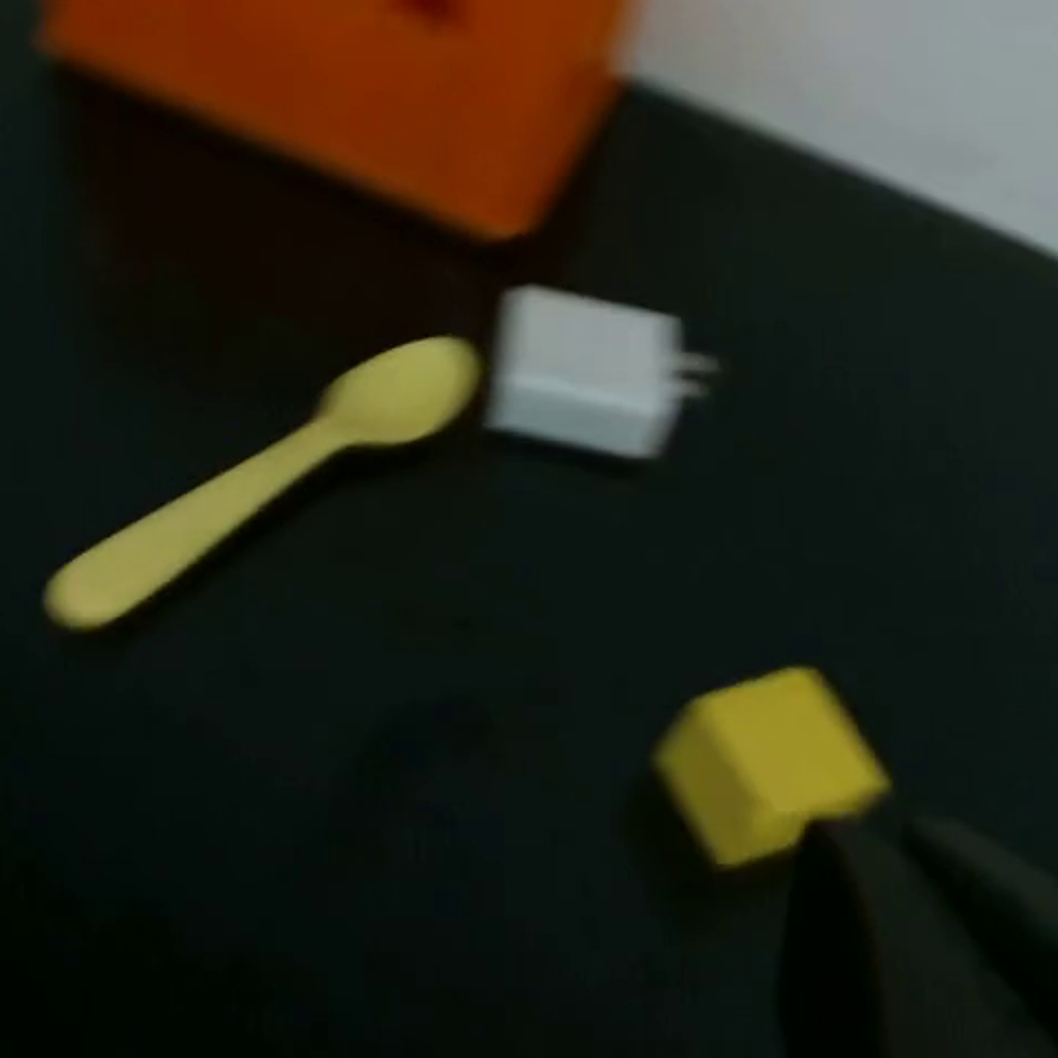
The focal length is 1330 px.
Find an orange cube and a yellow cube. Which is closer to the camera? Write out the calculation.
Orange cube: pixel (459, 109), depth: about 46.8 cm
Yellow cube: pixel (763, 759), depth: about 35.7 cm
Depths: 35.7 < 46.8
Answer: yellow cube
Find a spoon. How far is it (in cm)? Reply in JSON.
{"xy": [411, 391], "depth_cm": 44.2}
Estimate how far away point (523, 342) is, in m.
0.442
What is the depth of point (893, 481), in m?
0.475
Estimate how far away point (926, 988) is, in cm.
8.5
